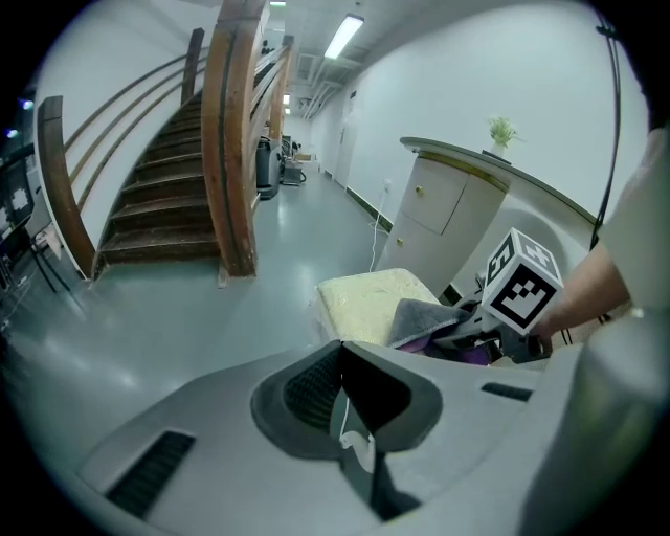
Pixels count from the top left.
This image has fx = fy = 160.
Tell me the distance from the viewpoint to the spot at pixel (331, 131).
~3235mm
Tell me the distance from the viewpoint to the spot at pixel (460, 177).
~390mm
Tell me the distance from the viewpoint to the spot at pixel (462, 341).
~168mm
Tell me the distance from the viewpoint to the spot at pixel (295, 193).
~2136mm
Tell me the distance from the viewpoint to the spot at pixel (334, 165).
~3165mm
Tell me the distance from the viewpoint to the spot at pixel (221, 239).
~636mm
